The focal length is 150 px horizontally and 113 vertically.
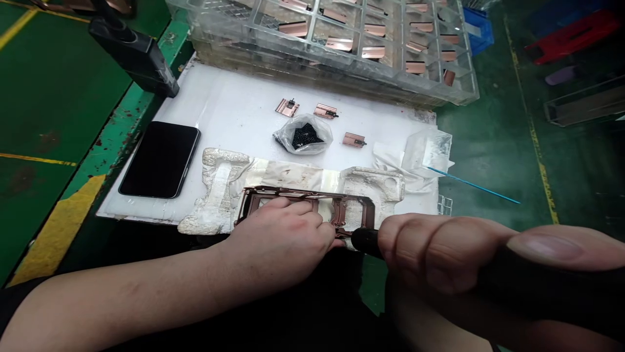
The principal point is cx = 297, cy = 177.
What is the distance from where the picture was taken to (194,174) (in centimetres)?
25.8

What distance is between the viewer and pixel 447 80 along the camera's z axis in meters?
0.313

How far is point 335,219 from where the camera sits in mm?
245

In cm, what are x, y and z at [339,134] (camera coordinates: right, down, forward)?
(8.9, -12.0, 32.5)

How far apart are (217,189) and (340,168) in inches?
9.04

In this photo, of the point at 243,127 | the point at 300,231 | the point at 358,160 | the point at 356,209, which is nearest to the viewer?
the point at 300,231

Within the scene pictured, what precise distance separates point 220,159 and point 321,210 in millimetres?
199

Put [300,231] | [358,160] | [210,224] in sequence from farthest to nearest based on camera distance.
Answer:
[358,160] → [210,224] → [300,231]

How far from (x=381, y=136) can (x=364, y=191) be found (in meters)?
0.190

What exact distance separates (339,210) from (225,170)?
20.3 centimetres

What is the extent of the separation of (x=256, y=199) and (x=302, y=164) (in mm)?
117

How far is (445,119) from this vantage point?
158.7 cm

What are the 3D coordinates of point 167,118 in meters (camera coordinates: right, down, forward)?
(-0.230, -0.138, 0.272)

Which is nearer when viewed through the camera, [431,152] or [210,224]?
[210,224]

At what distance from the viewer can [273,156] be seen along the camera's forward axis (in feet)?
0.953

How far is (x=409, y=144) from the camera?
0.349 meters

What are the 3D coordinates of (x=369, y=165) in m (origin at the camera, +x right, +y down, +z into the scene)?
(0.152, -0.035, 0.323)

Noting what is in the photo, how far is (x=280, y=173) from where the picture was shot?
0.879 ft

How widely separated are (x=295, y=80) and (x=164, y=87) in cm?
25.3

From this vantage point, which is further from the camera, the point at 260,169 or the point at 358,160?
the point at 358,160

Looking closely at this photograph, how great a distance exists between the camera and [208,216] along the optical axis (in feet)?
0.768

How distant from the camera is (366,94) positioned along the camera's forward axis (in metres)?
0.355

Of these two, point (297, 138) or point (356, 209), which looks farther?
point (297, 138)
